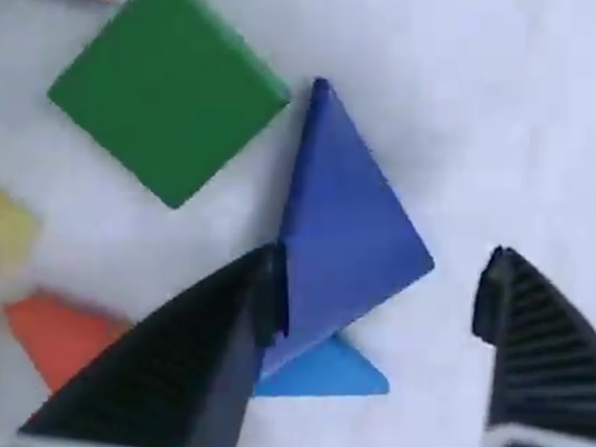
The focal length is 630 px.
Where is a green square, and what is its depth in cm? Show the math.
Location: (171, 88)
Opposite edges: (104, 26), (234, 155)
Apparent span = √((234 - 104)² + (155 - 26)²) = 183 px
Physical span ≈ 3.5 cm
Distance from the camera = focal length × physical span / apparent span = 630 × 3.5 / 183 = 12.0 cm
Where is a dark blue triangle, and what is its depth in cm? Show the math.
Location: (343, 213)
Opposite edges: (280, 229), (425, 249)
Apparent span = √((425 - 280)² + (249 - 229)²) = 146 px
Physical span ≈ 3.2 cm
Distance from the camera = focal length × physical span / apparent span = 630 × 3.2 / 146 = 13.8 cm
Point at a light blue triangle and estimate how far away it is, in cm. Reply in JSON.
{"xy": [321, 370], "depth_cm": 14.9}
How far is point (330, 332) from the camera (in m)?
0.136
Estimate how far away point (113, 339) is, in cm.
15.2
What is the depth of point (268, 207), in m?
0.143
